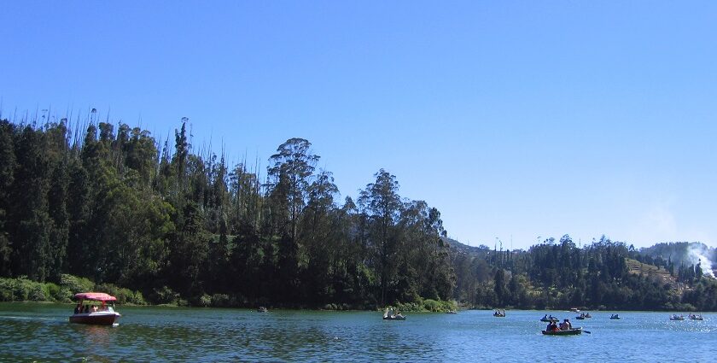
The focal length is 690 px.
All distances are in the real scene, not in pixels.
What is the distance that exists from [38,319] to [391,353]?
1150 inches

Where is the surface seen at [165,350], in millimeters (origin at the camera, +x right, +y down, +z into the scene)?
(-10213, 8928, 36500)

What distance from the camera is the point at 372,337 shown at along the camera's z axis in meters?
53.1

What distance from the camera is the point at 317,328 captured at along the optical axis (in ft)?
198

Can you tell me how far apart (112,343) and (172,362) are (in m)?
9.22

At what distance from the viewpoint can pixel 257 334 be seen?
50.7m

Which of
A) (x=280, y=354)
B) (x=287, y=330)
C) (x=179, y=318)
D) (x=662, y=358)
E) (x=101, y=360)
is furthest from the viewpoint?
(x=179, y=318)

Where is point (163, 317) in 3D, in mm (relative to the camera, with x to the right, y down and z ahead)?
(-18666, 12989, 66125)

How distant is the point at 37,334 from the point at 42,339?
319cm

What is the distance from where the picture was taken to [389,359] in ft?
125

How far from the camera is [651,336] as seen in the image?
74.2 metres

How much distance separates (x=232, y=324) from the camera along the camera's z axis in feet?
200

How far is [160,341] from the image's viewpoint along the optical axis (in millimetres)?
41344

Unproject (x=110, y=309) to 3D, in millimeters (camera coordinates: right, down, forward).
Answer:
(-19088, 9856, 53188)

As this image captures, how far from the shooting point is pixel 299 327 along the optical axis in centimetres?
6097

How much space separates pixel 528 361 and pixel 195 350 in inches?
761

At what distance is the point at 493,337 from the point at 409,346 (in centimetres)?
1601

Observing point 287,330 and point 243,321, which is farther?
point 243,321

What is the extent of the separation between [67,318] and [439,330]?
3356 centimetres

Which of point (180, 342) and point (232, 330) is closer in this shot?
point (180, 342)

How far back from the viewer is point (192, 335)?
154ft

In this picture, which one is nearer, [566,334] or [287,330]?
[287,330]

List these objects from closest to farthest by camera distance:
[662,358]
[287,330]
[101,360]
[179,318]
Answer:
[101,360]
[662,358]
[287,330]
[179,318]
